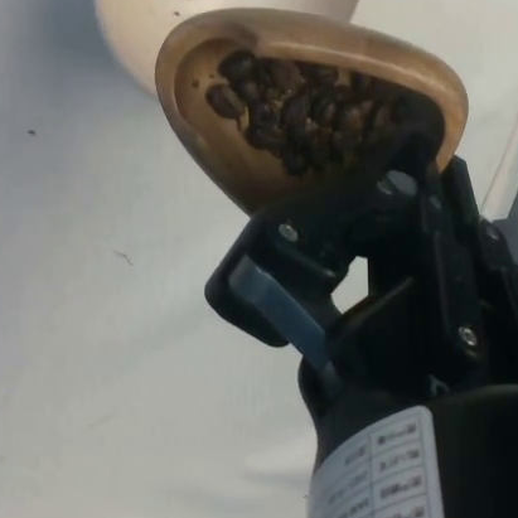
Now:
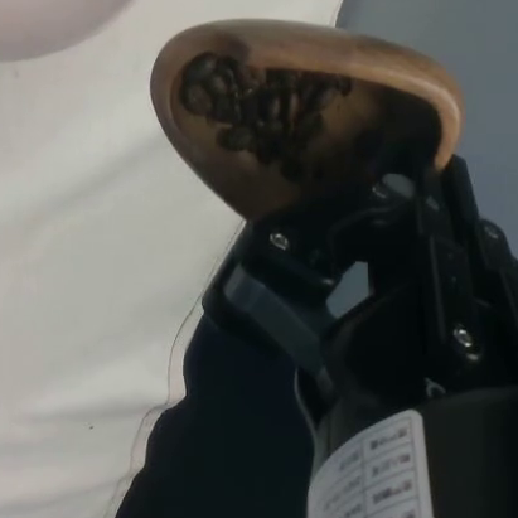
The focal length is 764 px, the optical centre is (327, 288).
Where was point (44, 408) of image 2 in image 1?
[263, 461]
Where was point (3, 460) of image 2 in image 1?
[226, 509]
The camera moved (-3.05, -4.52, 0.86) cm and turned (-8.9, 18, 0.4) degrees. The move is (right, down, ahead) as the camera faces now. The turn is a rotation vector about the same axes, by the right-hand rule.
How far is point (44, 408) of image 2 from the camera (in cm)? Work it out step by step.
In image 1: (263, 461)
Lens distortion: small
Corrected for the turn = (263, 461) rotated by (8.9, -18, -0.4) degrees = (11, 349)
Parallax in y = 349 - 408 = -59 px
Pixels from centre = 349 - 288 = 61 px
Depth = (focal length · move down - pixels from centre · move ahead) / parallax = (764 · (-4.52) - 61 · 0.86) / (-59) = (-3453.28 - 52.46) / (-59) = -3505.74 / (-59) = 59.4 cm
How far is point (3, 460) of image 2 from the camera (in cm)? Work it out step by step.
In image 1: (226, 509)
Lens distortion: small
Corrected for the turn = (226, 509) rotated by (8.9, -18, -0.4) degrees = (-29, 400)
Parallax in y = 400 - 460 = -60 px
Pixels from centre = 400 - 288 = 112 px
Depth = (focal length · move down - pixels from centre · move ahead) / parallax = (764 · (-4.52) - 112 · 0.86) / (-60) = (-3453.28 - 96.32) / (-60) = -3549.6 / (-60) = 59.2 cm
